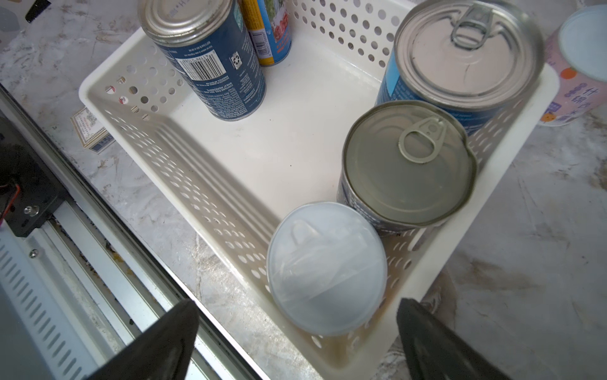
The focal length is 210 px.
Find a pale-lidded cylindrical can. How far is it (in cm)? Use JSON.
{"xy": [199, 33], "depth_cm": 17.4}
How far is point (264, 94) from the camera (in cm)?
27.5
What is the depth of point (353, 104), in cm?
25.6
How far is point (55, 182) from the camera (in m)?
0.279
